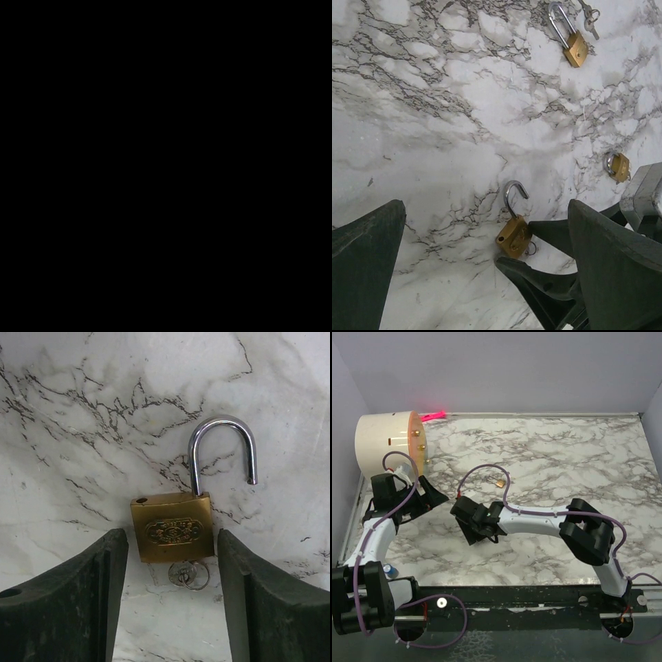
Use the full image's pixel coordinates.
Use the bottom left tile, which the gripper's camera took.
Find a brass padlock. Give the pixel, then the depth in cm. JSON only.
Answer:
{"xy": [172, 528], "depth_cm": 14.0}

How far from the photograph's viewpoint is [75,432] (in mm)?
140

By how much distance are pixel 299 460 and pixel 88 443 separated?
98 mm

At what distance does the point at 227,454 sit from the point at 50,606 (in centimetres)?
9.8

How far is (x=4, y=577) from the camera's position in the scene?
0.569 feet

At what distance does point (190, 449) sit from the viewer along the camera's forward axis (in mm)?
136

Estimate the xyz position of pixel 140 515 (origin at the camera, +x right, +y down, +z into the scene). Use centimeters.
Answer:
(-1.1, 0.9, 13.9)

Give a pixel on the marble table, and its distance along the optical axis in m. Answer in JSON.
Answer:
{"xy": [26, 414], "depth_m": 0.140}

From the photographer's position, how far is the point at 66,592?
0.078 meters

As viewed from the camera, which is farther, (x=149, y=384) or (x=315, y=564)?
(x=315, y=564)

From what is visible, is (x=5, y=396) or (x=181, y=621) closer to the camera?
(x=5, y=396)

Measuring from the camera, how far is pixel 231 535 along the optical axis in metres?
0.130

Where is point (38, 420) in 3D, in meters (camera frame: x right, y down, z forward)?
(-0.058, -0.035, 0.140)

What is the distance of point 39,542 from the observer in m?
0.162

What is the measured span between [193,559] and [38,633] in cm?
9.3

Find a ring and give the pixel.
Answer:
(187, 574)

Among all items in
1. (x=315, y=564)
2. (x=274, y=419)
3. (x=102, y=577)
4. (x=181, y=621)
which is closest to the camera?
(x=102, y=577)

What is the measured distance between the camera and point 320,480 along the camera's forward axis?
5.33 inches

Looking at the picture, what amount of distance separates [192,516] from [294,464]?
0.173 ft

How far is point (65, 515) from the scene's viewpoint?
0.156m
